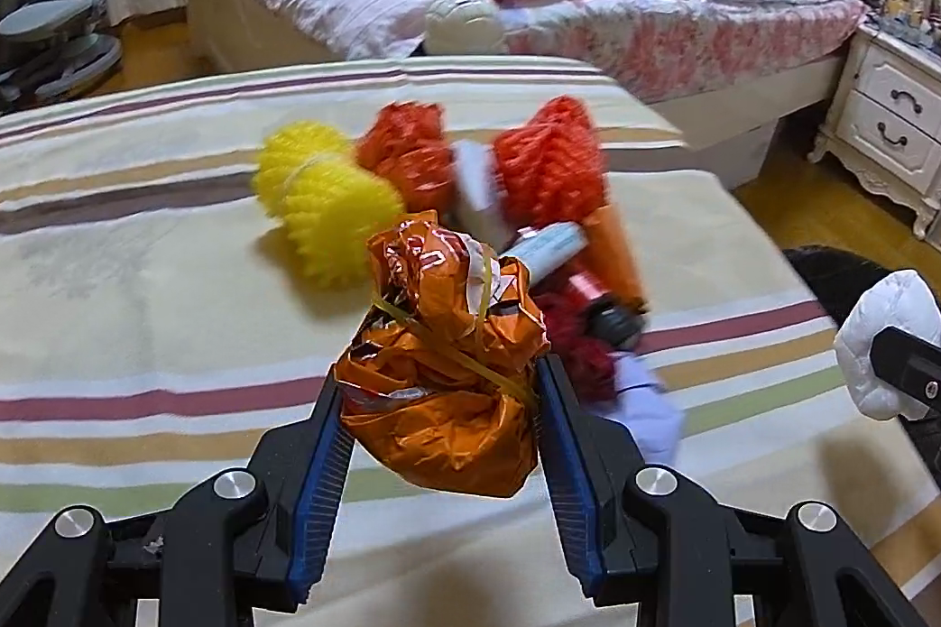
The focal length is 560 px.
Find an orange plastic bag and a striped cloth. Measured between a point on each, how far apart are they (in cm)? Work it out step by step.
Orange plastic bag: at (433, 374), depth ~ 10.6 cm
Striped cloth: at (37, 313), depth ~ 21.3 cm
Offset in the image plane ~ 19.4 cm
Depth offset = 21.3 - 10.6 = 10.7 cm
Straight-line distance = sqrt(offset in the image plane**2 + depth offset**2) = sqrt(19.4**2 + 10.7**2) = 22.2 cm
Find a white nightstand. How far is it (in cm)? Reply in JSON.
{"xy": [904, 114], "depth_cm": 128.1}
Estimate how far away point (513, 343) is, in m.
0.11
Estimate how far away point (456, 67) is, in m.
0.44
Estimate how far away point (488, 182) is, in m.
0.26
